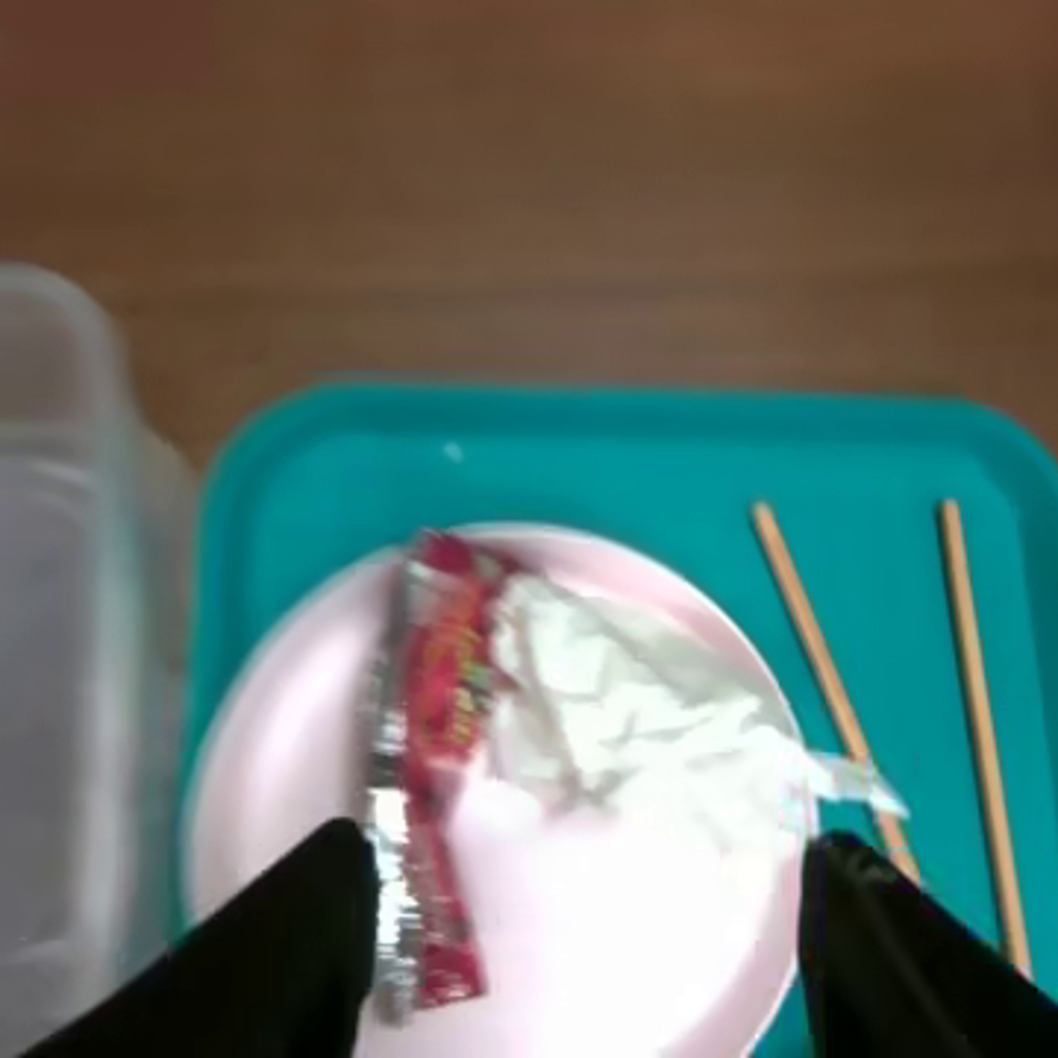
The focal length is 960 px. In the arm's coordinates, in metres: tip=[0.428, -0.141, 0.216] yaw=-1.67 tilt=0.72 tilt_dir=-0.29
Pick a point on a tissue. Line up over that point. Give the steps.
Tissue: at (636, 706)
Going straight down, the gripper lands at: (478, 805)
Error right in the picture ~ 0.048 m
Error up in the picture ~ 0.031 m
Picture right, in the arm's axes = (cos(yaw), sin(yaw)) = (cos(-1.67), sin(-1.67)) = (-0.099, -0.995)
Picture up, in the arm's axes = (-sin(yaw), cos(yaw)) = (0.995, -0.099)
Move = error right * picture right + error up * picture up = 0.048 * (-0.099, -0.995) + 0.031 * (0.995, -0.099) = (0.026, -0.051) m
New position = tip + move = (0.428, -0.141) + (0.026, -0.051) = (0.454, -0.192) m
Length of the move = sqrt(0.026**2 + (-0.051)**2) = 0.057 m
Lined up before the move (within 0.02 m)? 0.057 >= 0.02, so no
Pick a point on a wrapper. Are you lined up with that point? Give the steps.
Wrapper: at (421, 733)
Going straight down, the gripper lands at: (478, 805)
Error right in the picture ~ -0.019 m
Error up in the picture ~ 0.020 m
Picture right, in the arm's axes = (cos(yaw), sin(yaw)) = (cos(-1.67), sin(-1.67)) = (-0.099, -0.995)
Picture up, in the arm's axes = (-sin(yaw), cos(yaw)) = (0.995, -0.099)
Move = error right * picture right + error up * picture up = -0.019 * (-0.099, -0.995) + 0.020 * (0.995, -0.099) = (0.022, 0.017) m
New position = tip + move = (0.428, -0.141) + (0.022, 0.017) = (0.450, -0.124) m
Length of the move = sqrt(0.022**2 + 0.017**2) = 0.028 m
Lined up (within 0.02 m)? 0.028 >= 0.02, so no
